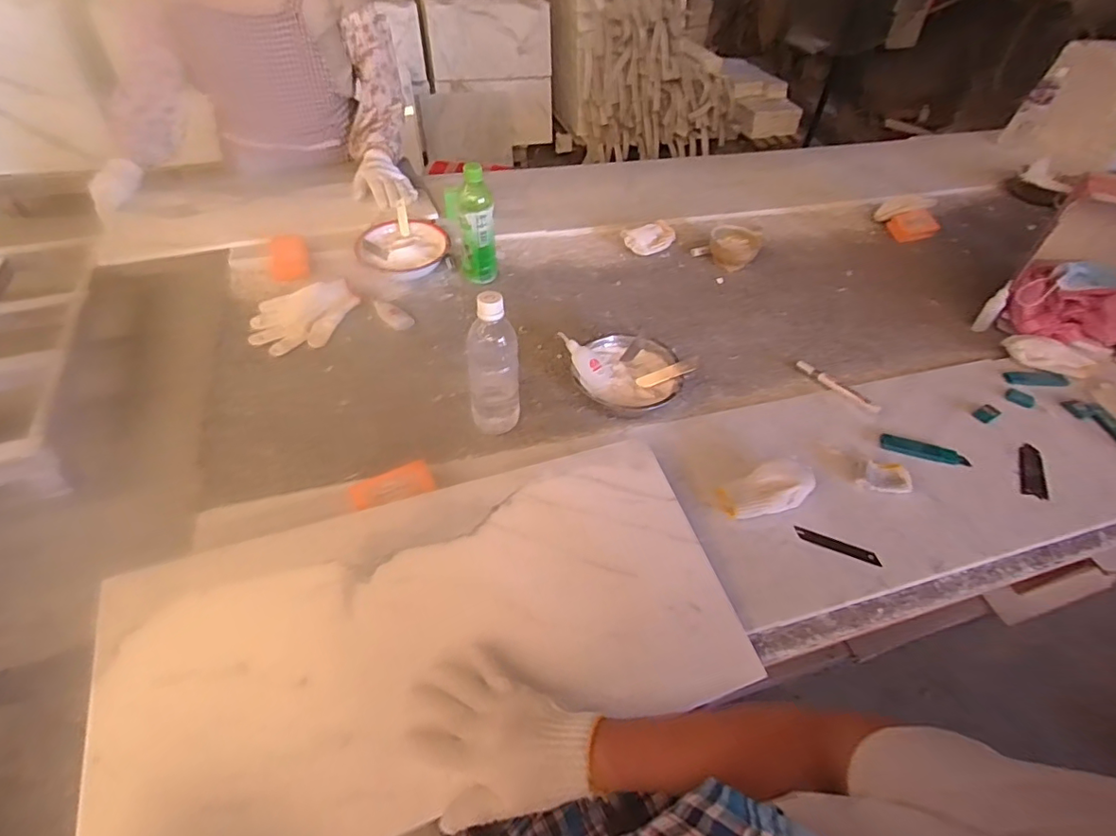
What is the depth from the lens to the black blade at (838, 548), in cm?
64.9
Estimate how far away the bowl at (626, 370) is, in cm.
79.9
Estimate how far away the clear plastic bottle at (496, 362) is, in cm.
69.3
